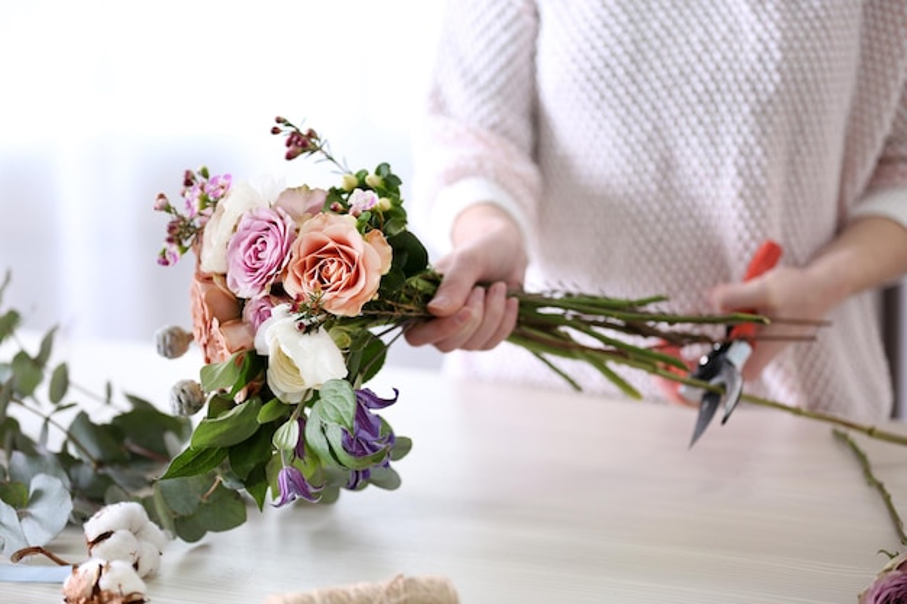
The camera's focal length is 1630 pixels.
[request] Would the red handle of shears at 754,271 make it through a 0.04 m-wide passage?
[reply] yep
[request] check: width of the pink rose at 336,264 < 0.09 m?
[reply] yep
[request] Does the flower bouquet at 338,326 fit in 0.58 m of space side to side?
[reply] yep
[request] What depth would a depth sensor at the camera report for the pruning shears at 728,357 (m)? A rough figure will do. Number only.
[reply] 1.4
